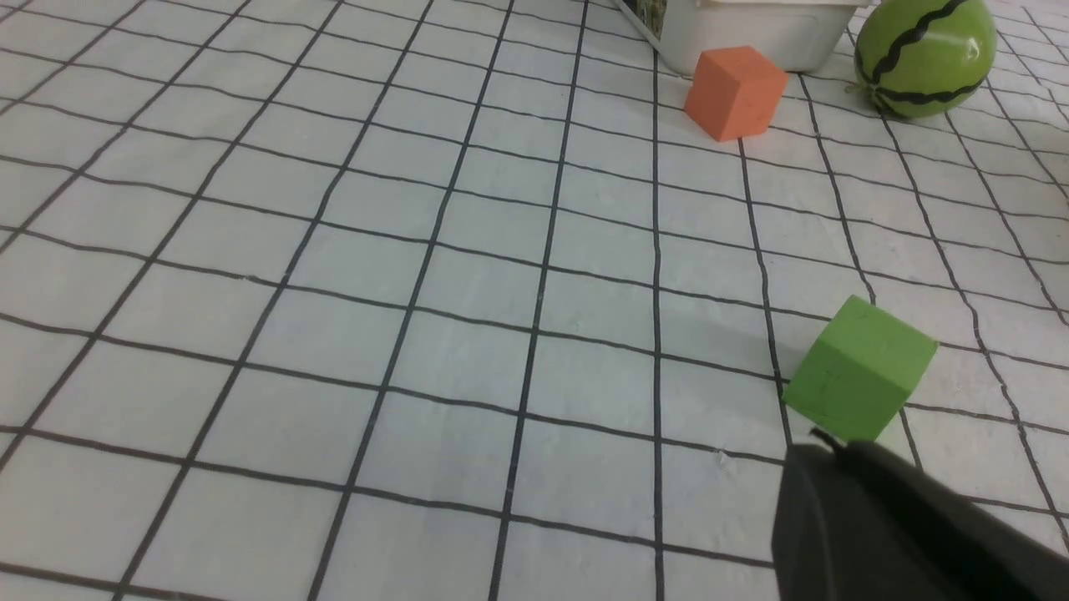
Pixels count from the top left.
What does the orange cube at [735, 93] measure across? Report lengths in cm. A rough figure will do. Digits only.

5

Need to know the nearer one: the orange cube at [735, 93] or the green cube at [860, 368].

green cube

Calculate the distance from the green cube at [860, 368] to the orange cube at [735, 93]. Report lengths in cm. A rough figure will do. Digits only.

18

